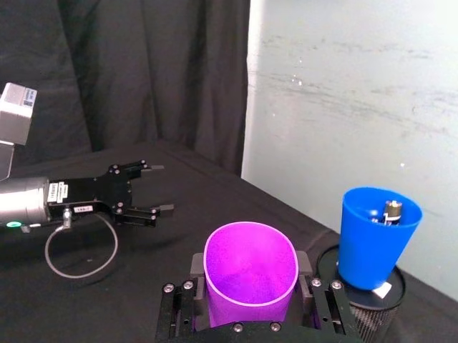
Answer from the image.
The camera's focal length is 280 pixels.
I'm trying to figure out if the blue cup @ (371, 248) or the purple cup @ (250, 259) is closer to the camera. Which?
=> The purple cup.
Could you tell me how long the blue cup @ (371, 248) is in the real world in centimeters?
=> 9.5 cm.
